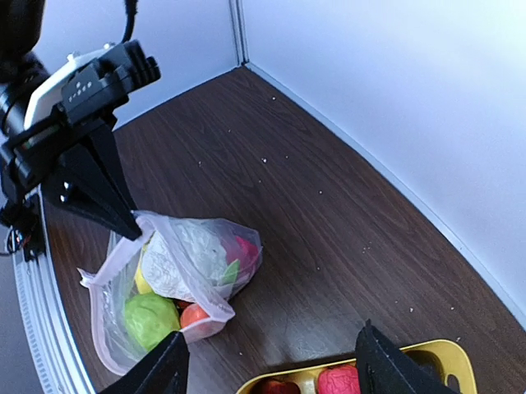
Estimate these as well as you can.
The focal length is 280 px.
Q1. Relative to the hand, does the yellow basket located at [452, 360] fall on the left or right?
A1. right

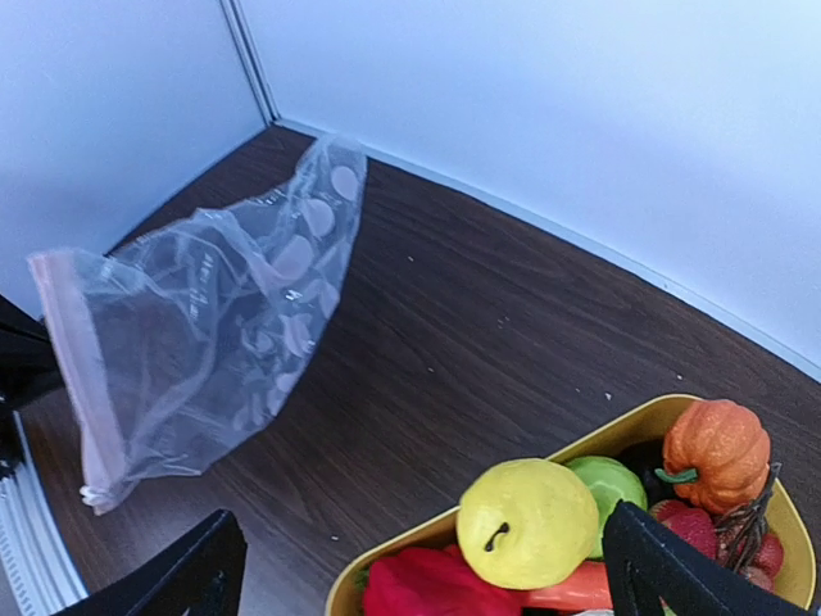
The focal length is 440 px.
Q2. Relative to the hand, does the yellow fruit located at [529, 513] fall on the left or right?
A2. right

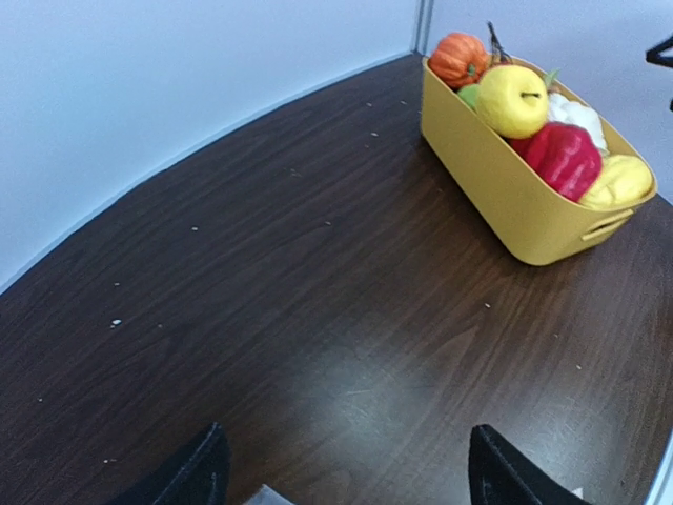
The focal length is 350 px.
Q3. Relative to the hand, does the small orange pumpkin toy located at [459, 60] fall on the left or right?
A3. right

